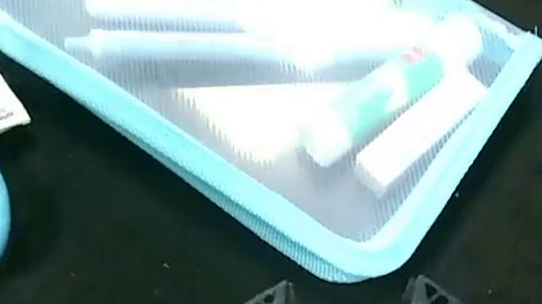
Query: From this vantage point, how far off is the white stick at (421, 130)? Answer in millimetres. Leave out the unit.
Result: 229
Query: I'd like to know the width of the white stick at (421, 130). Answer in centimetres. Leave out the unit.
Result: 1.9
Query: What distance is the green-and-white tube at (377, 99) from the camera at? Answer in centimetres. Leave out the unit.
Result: 23.3
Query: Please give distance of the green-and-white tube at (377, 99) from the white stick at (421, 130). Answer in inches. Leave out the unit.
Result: 0.9
